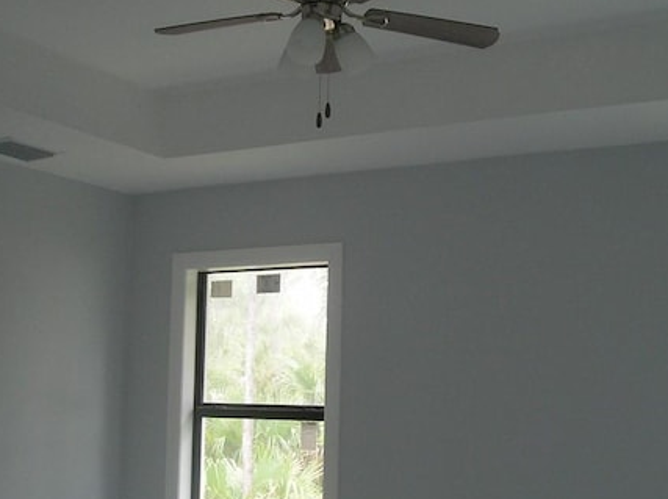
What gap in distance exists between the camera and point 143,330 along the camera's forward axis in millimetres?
5084

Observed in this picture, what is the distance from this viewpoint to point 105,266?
5017mm

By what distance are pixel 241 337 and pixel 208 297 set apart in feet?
0.96

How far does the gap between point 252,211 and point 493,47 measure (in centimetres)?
168

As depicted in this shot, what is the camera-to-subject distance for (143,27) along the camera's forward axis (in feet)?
11.7

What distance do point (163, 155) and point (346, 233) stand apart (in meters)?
0.92

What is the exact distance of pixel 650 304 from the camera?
3785 mm

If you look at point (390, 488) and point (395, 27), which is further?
point (390, 488)

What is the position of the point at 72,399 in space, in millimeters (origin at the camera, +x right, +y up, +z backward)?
(-1300, -751, -4741)

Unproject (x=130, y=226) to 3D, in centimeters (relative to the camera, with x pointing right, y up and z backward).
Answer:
(-110, 12, -519)

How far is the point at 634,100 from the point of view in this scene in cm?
340

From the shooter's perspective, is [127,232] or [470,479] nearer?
[470,479]

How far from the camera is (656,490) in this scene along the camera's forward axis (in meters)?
3.67

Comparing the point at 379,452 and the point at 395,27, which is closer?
the point at 395,27

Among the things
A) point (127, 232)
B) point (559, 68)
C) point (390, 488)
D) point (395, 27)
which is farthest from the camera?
point (127, 232)

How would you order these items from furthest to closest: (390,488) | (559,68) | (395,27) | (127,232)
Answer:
(127,232), (390,488), (559,68), (395,27)

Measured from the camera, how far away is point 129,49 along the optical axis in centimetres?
380

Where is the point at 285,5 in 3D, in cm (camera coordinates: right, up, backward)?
(-17, 85, -335)

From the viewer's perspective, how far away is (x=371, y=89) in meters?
3.92

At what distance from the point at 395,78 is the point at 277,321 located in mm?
1526

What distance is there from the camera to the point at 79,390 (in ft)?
15.7

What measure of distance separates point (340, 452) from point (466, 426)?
656 mm

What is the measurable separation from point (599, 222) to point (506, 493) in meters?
1.23
